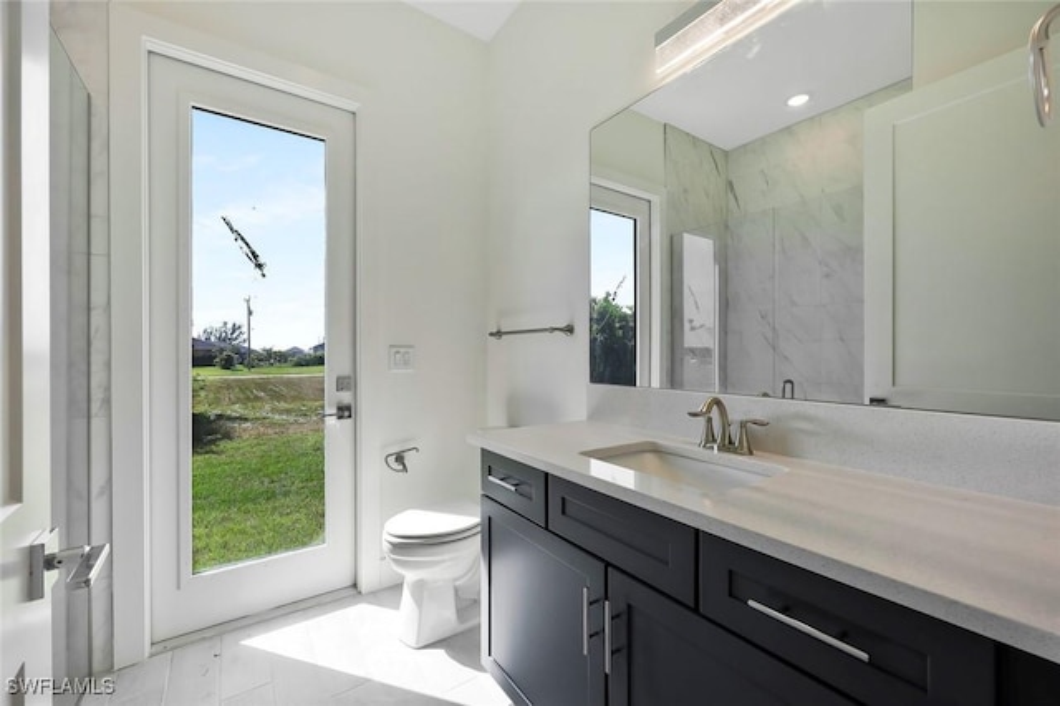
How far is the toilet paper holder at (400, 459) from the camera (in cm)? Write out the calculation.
Opposite edges: (384, 462), (418, 448)
Actual span ≈ 17.7 cm
Span in pixels = √((418 - 384)² + (462 - 448)²) = 37 px
Focal length ≈ 470 px
Distance = focal length × actual span / span in pixels = 470 × 17.7 / 37 = 224.8 cm
